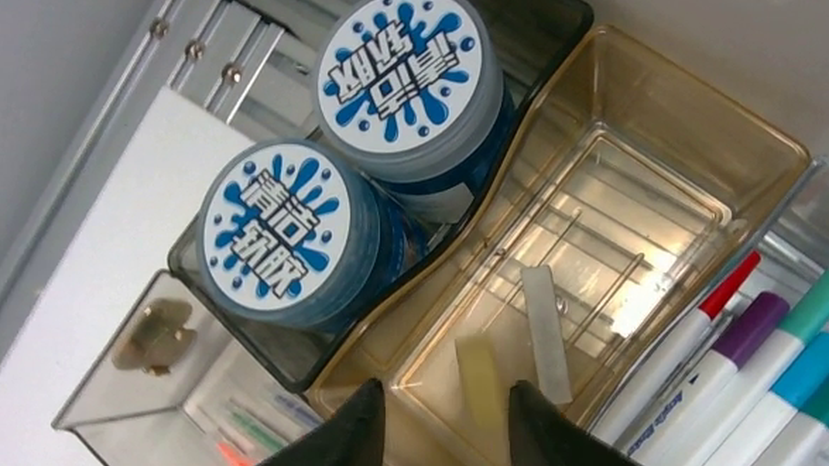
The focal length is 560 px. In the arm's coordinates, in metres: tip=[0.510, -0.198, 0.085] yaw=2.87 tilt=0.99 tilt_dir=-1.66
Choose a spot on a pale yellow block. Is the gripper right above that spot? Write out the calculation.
Pale yellow block: pixel (479, 377)
Spot straight below the gripper: (508, 385)
Error right in the picture ~ -0.012 m
Error up in the picture ~ 0.003 m
Picture right, in the arm's axes = (cos(yaw), sin(yaw)) = (cos(2.87), sin(2.87)) = (-0.963, 0.268)
Picture up, in the arm's axes = (-sin(yaw), cos(yaw)) = (-0.268, -0.963)
Move = error right * picture right + error up * picture up = -0.012 * (-0.963, 0.268) + 0.003 * (-0.268, -0.963) = (0.011, -0.006) m
Target = tip + move = (0.510, -0.198) + (0.011, -0.006) = (0.521, -0.204) m
Distance to move = sqrt(0.011**2 + (-0.006)**2) = 0.013 m
Lined up (within 0.02 m)? 0.013 < 0.02, so yes
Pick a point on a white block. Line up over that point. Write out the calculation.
White block: pixel (547, 329)
Spot straight below the gripper: (508, 385)
Error right in the picture ~ 0.019 m
Error up in the picture ~ 0.022 m
Picture right, in the arm's axes = (cos(yaw), sin(yaw)) = (cos(2.87), sin(2.87)) = (-0.963, 0.268)
Picture up, in the arm's axes = (-sin(yaw), cos(yaw)) = (-0.268, -0.963)
Move = error right * picture right + error up * picture up = 0.019 * (-0.963, 0.268) + 0.022 * (-0.268, -0.963) = (-0.024, -0.016) m
Target = tip + move = (0.510, -0.198) + (-0.024, -0.016) = (0.486, -0.214) m
Distance to move = sqrt((-0.024)**2 + (-0.016)**2) = 0.029 m
Lined up before moving (within 0.02 m)? 0.029 >= 0.02, so no
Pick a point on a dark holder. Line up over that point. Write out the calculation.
Dark holder: pixel (561, 9)
Spot straight below the gripper: (508, 385)
Error right in the picture ~ 0.032 m
Error up in the picture ~ 0.122 m
Picture right, in the arm's axes = (cos(yaw), sin(yaw)) = (cos(2.87), sin(2.87)) = (-0.963, 0.268)
Picture up, in the arm's axes = (-sin(yaw), cos(yaw)) = (-0.268, -0.963)
Move = error right * picture right + error up * picture up = 0.032 * (-0.963, 0.268) + 0.122 * (-0.268, -0.963) = (-0.064, -0.109) m
Target = tip + move = (0.510, -0.198) + (-0.064, -0.109) = (0.446, -0.307) m
Distance to move = sqrt((-0.064)**2 + (-0.109)**2) = 0.126 m
Lined up before moving (within 0.02 m)? 0.126 >= 0.02, so no
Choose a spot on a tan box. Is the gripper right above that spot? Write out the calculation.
Tan box: pixel (730, 151)
Spot straight below the gripper: (508, 385)
Error right in the picture ~ 0.086 m
Error up in the picture ~ 0.080 m
Picture right, in the arm's axes = (cos(yaw), sin(yaw)) = (cos(2.87), sin(2.87)) = (-0.963, 0.268)
Picture up, in the arm's axes = (-sin(yaw), cos(yaw)) = (-0.268, -0.963)
Move = error right * picture right + error up * picture up = 0.086 * (-0.963, 0.268) + 0.080 * (-0.268, -0.963) = (-0.104, -0.054) m
Target = tip + move = (0.510, -0.198) + (-0.104, -0.054) = (0.406, -0.252) m
Distance to move = sqrt((-0.104)**2 + (-0.054)**2) = 0.117 m
Lined up (within 0.02 m)? 0.117 >= 0.02, so no
